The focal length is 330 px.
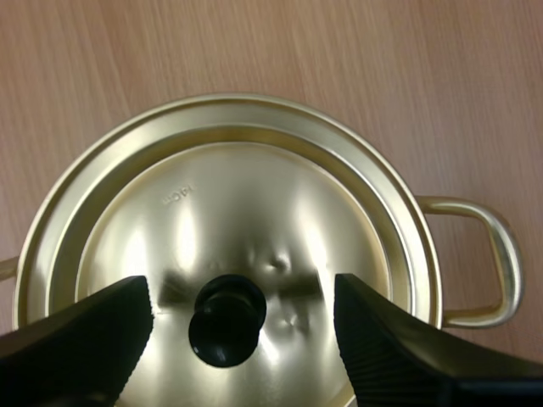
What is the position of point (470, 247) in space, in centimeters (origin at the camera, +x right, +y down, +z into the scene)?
(12.4, 2.9, 21.1)

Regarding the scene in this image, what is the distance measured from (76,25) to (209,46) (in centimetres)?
8.3

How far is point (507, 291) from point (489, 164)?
12.4cm

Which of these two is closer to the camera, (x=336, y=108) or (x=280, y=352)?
(x=280, y=352)

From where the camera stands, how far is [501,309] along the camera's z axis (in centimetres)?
12.1

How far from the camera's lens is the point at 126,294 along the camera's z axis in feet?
0.345

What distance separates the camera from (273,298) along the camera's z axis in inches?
5.78

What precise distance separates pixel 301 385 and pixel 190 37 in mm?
207

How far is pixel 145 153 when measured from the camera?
0.460 ft

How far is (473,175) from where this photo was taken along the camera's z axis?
213 mm

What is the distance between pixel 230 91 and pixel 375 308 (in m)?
0.165

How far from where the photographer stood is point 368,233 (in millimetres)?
148

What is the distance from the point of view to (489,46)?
217mm

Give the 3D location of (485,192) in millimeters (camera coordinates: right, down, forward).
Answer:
(136, -6, 213)

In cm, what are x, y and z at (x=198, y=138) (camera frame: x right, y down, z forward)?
(-3.4, -2.8, 14.3)

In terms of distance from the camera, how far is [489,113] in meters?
0.215

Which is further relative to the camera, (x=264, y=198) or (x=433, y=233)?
(x=433, y=233)

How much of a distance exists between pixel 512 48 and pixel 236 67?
0.602 feet

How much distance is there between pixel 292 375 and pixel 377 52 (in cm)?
19.6

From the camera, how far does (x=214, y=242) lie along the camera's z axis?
0.146 meters

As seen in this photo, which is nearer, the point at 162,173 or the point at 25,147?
the point at 162,173
